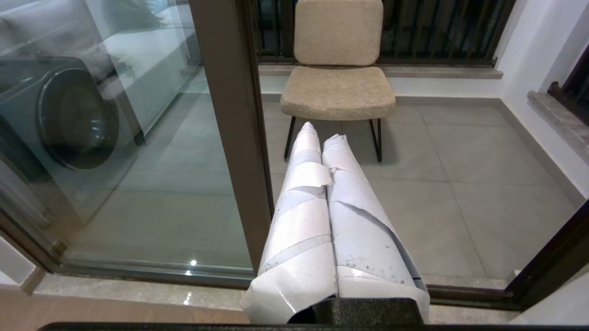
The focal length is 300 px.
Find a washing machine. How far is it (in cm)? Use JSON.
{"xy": [70, 124], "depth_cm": 77.1}
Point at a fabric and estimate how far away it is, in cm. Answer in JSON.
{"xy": [336, 94], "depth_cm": 175.1}
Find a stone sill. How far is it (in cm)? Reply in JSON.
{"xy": [268, 69], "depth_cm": 232.9}
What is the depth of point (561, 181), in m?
1.663
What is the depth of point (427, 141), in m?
2.036
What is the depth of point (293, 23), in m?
2.181
